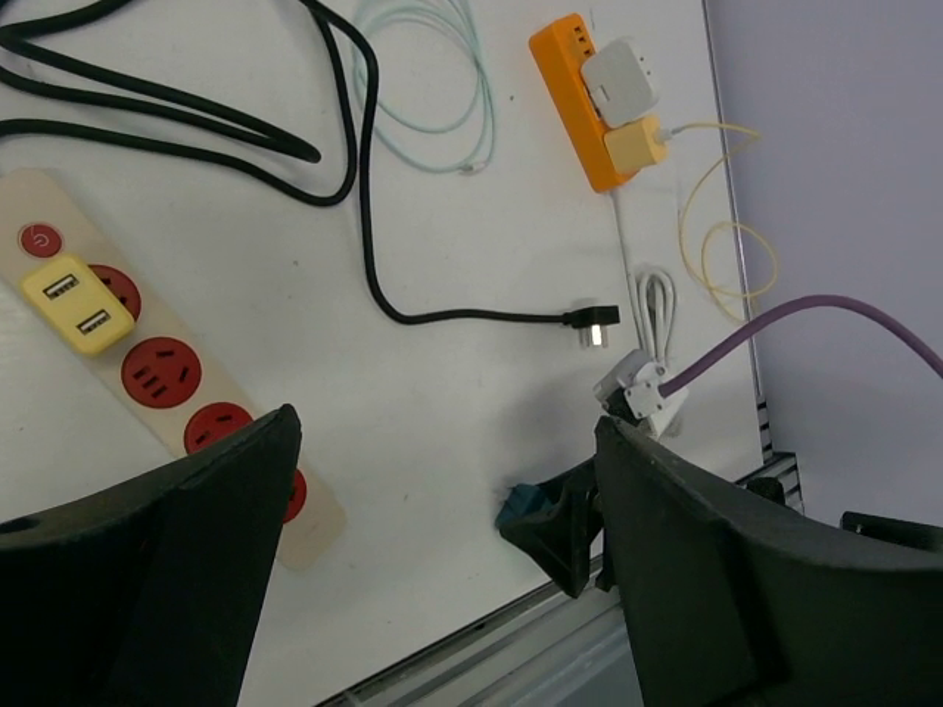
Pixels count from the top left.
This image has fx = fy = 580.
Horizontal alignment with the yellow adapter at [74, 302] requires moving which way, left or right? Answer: left
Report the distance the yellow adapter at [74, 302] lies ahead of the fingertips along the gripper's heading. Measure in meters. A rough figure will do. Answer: 0.08
